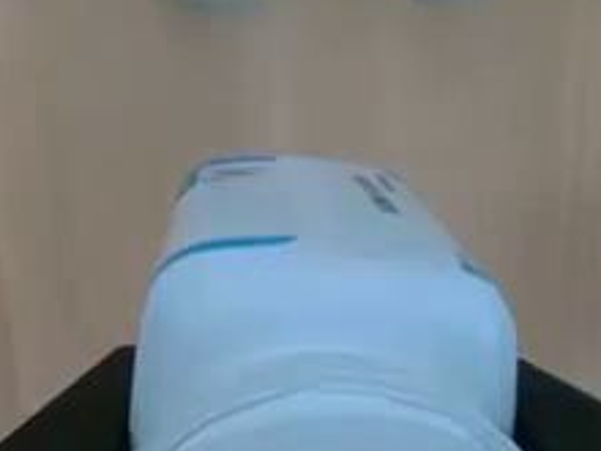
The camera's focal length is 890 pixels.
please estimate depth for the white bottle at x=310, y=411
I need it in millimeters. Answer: Close to 66 millimeters.
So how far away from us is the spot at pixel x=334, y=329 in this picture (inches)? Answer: Close to 3.2 inches.
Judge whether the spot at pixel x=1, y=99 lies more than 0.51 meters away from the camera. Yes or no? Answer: No
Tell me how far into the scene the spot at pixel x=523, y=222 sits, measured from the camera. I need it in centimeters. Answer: Maybe 24.0 centimeters.
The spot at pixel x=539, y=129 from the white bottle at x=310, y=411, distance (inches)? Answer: Roughly 7.4 inches in a straight line.
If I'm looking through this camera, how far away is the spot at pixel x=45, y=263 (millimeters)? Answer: I'd say 361 millimeters.
